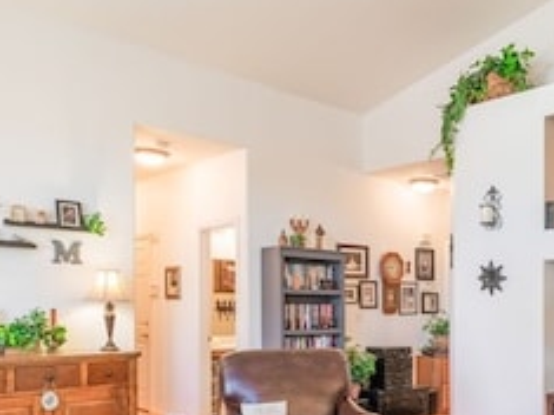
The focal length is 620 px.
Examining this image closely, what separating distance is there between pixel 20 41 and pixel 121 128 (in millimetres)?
818

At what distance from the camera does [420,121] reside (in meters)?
6.17

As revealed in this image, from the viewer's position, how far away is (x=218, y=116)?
6061 mm

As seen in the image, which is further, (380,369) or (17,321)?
(380,369)

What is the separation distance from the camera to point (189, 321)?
6.81m

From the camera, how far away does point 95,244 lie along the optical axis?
5368 mm

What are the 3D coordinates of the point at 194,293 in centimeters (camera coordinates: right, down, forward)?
(-77, 93, 683)

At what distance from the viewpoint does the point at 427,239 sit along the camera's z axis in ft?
24.1

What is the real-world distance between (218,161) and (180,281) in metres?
1.41

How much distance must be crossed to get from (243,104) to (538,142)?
9.44 ft

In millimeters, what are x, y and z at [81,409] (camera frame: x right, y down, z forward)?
(-1286, 1423, 4636)

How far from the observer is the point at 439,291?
7.39 m

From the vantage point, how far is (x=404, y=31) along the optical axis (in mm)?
5383

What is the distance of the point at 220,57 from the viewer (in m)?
5.90

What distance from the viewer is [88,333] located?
17.1 feet

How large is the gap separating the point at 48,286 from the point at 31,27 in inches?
72.6

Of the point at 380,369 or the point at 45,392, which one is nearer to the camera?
the point at 45,392

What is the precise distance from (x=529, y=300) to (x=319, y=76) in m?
2.99

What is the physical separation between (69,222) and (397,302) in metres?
3.36

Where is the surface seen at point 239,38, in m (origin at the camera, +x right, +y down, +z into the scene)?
(-0.20, -1.30, 5.57)
